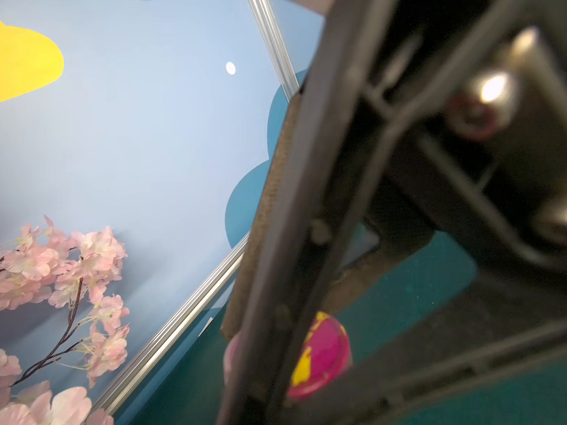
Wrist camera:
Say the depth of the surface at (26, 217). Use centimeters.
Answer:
35.4 cm
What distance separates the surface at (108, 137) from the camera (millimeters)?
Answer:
420 mm
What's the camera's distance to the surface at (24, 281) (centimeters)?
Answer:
28.2 cm
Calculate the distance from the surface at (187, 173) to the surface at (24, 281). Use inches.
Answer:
11.4 in
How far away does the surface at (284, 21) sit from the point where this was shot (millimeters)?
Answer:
610 mm
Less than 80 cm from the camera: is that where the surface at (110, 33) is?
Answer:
yes
